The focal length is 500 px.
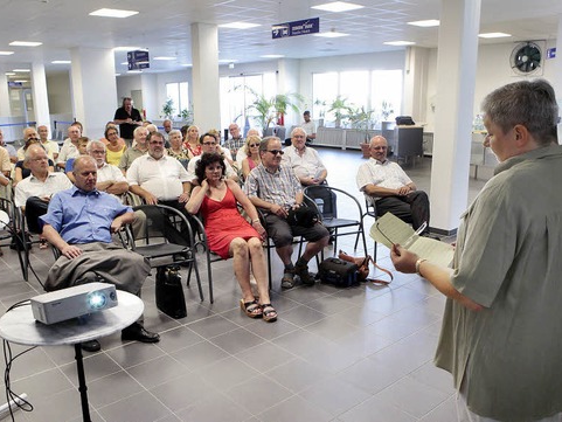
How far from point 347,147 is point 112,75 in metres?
7.66

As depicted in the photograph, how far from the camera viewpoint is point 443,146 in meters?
5.79

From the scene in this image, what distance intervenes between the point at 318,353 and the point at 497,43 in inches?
485

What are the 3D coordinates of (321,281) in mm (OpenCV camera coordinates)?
(363, 620, 4425)

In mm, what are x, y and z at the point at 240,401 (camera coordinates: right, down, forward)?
(-215, 1002, 2636)

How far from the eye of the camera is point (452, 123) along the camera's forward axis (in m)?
5.63

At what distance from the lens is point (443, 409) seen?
2.53 metres

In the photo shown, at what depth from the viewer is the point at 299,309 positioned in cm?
385

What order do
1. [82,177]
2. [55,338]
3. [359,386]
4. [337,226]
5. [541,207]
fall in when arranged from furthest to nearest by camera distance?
[337,226] > [82,177] > [359,386] > [55,338] > [541,207]

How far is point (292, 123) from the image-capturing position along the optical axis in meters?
18.2

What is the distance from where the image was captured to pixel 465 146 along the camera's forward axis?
5.89 m

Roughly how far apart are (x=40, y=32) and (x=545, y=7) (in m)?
9.26

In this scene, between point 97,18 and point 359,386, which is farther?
point 97,18

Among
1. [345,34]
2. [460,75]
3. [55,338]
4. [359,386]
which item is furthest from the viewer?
[345,34]

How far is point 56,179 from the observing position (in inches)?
191

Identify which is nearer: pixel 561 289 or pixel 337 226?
pixel 561 289

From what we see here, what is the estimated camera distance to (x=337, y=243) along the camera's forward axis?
553 cm

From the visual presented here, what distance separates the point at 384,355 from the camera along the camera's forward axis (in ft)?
10.2

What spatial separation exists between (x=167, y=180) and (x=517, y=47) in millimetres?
10946

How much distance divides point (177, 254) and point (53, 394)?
1.37 metres

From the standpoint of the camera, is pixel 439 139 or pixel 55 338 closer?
pixel 55 338

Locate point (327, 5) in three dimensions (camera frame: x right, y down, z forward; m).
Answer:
(0.70, -3.09, 7.50)

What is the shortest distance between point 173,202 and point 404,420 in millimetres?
3308
